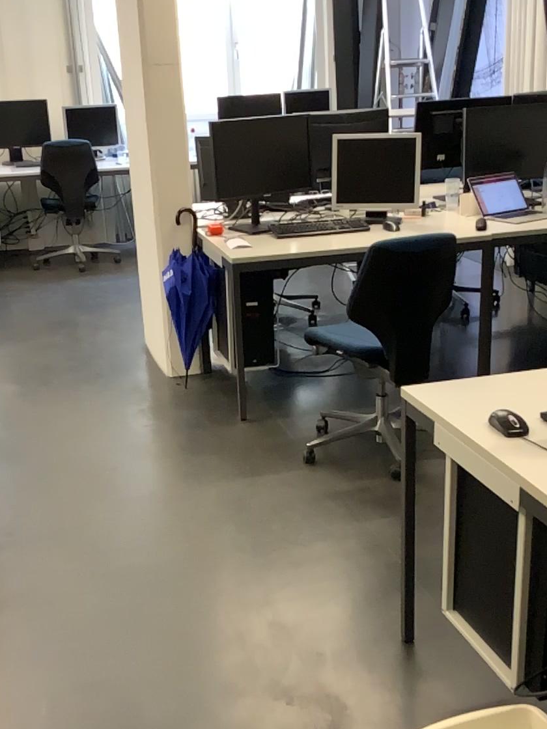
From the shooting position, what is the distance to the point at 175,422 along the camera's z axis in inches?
180

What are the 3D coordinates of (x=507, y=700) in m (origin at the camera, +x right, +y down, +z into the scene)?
(0.54, 0.78, 2.35)

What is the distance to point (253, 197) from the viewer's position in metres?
5.00

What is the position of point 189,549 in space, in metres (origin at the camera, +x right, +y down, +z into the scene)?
(-0.28, 0.61, 3.39)

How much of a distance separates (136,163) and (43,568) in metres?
2.35

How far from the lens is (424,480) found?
101 inches

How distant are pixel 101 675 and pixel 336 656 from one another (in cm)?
63

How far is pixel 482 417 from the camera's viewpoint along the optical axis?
93.4 inches

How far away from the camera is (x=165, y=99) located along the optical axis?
4969 mm

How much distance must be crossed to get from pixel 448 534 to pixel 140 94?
313 cm

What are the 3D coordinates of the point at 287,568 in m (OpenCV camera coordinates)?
(0.04, 0.64, 3.24)

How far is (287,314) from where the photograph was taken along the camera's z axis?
4.37m

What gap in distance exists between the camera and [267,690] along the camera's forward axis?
261cm

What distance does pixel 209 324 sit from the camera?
4840 millimetres

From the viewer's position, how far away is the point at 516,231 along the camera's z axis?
4.44 m
